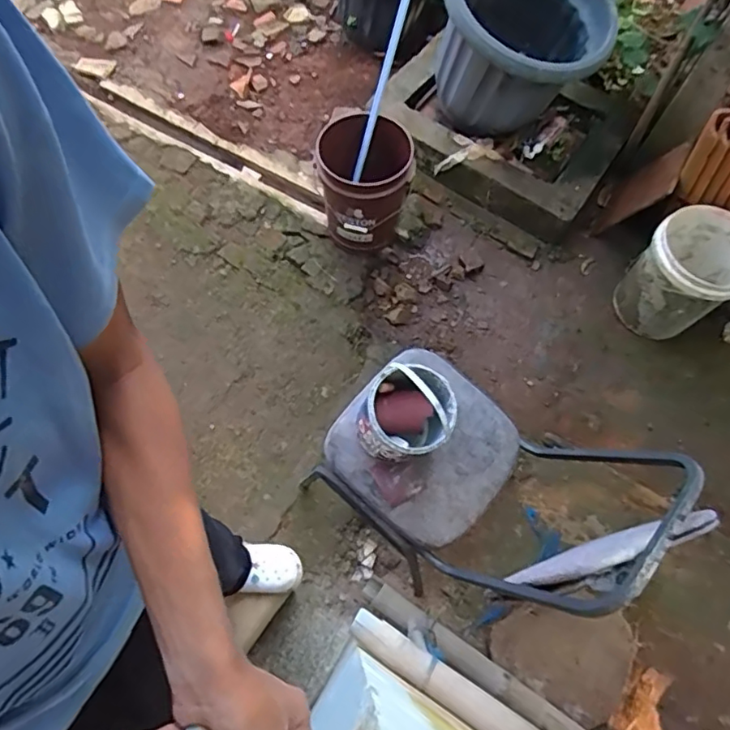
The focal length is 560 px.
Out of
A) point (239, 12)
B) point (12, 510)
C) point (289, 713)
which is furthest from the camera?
point (239, 12)

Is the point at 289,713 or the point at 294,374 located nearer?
the point at 289,713

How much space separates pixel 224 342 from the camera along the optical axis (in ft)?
6.07

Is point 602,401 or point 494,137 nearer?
point 602,401

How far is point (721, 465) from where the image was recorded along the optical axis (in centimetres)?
178.3

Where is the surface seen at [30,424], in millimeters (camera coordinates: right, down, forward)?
(-196, 35, 324)

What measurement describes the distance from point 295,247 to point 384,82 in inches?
24.74

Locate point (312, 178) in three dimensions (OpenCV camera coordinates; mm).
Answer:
(-197, -700, 2087)

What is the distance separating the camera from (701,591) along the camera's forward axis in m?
1.61

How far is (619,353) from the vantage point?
6.308 feet

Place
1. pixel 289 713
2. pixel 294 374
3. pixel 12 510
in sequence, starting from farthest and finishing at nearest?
pixel 294 374 → pixel 289 713 → pixel 12 510

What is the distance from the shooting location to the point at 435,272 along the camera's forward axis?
6.630ft

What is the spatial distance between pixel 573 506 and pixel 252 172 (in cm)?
162.2

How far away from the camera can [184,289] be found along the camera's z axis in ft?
6.27

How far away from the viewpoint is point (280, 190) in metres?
2.08

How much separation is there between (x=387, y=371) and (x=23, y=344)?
87.6 centimetres

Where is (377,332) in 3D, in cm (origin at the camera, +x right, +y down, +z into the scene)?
(4.4, -11.5, 194.5)

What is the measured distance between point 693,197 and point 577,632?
141.0 cm

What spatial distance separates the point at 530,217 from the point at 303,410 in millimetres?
1090

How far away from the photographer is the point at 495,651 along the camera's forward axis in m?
1.48

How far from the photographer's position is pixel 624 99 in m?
2.28

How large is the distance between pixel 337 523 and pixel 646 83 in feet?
6.35

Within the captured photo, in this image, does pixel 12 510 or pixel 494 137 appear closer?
pixel 12 510
